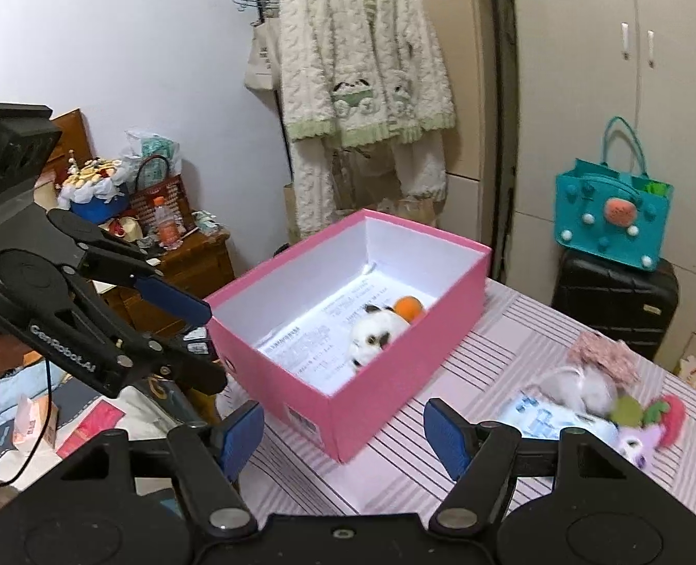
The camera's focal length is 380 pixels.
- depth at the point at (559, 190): 33in
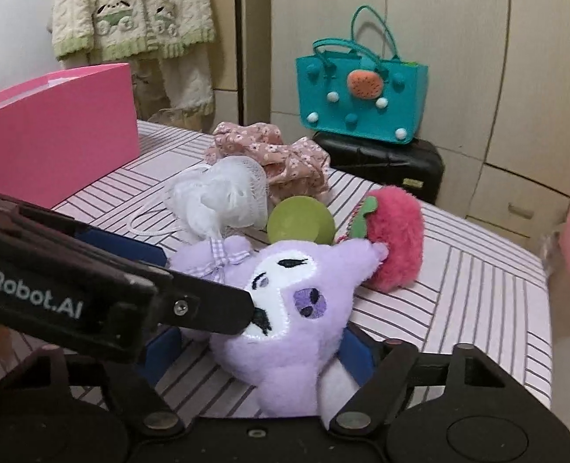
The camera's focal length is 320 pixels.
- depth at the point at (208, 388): 5in
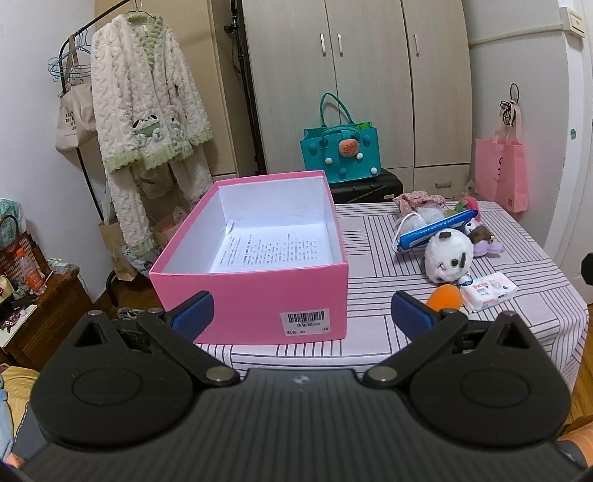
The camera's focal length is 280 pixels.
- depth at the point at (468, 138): 46in
